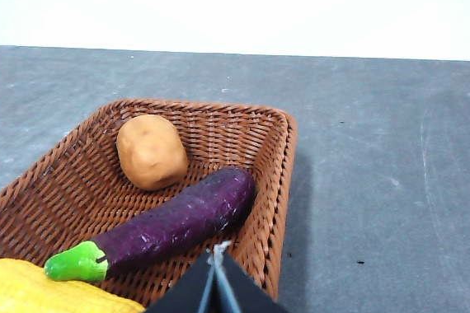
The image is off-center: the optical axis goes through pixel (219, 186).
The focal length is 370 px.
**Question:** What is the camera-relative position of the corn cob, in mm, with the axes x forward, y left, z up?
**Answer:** (190, 91, -58)

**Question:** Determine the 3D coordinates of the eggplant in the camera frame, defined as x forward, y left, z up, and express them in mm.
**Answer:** (245, 29, -23)

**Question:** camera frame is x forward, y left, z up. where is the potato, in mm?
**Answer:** (299, 54, 29)

